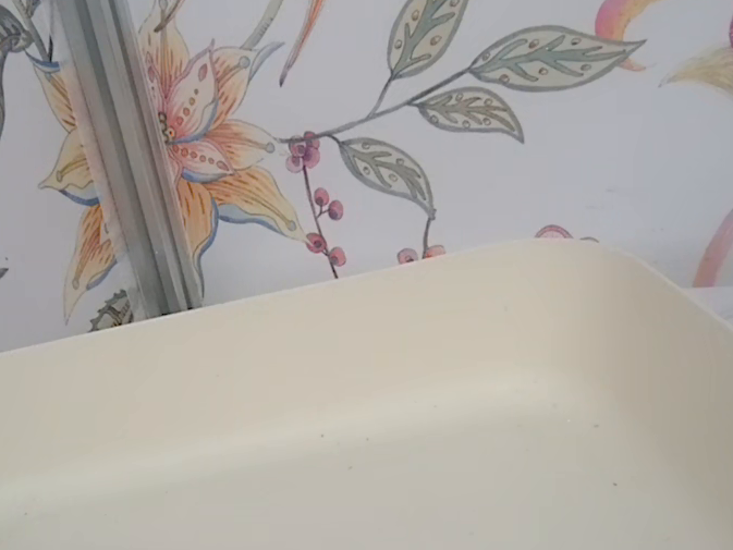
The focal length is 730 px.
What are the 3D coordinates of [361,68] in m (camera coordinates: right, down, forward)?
(-0.008, -0.118, 0.482)

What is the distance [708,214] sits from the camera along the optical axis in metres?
0.47

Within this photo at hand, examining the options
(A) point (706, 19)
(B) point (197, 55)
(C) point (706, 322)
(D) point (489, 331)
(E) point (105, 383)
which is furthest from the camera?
(B) point (197, 55)

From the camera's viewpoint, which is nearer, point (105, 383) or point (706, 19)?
point (105, 383)

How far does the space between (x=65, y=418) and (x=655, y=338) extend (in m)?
0.28

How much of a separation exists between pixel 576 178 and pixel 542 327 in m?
0.14

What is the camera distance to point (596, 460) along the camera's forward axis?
1.098ft

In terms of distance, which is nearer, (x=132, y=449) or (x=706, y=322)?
(x=706, y=322)

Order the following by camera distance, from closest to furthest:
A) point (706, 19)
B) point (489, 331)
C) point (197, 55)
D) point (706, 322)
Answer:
1. point (706, 322)
2. point (489, 331)
3. point (706, 19)
4. point (197, 55)

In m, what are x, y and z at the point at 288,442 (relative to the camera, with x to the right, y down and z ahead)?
(-0.042, 0.081, 0.366)

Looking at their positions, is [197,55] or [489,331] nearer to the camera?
[489,331]

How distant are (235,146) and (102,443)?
0.23m

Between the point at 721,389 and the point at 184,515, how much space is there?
0.740 feet

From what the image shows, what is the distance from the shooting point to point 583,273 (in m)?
0.35

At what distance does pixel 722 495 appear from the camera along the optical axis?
283mm

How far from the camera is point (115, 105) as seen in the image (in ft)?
1.61

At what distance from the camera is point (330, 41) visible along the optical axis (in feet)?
1.57

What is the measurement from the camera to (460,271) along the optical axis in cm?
36.9

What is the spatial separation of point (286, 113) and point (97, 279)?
167 mm

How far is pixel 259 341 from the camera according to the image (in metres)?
0.36

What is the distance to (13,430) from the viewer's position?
1.140 ft

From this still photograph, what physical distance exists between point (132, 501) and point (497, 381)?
0.19m

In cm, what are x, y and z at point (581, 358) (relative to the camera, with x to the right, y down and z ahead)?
(10.0, 4.0, 37.0)
